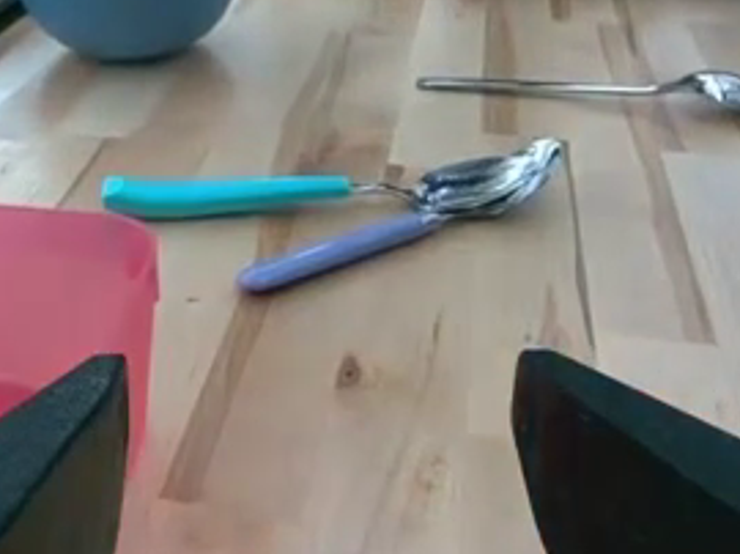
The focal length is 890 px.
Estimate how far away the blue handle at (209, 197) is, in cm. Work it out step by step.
True size ≈ 10.4 cm
Endpoints: (102, 197), (335, 197)
Size in the image = 335 - 102 = 233 px
Distance = focal length · true size / size in the image = 890 · 10.4 / 233 = 39.7 cm
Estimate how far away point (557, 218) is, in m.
0.39
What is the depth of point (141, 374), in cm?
27.4
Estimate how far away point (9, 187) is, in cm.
42.5
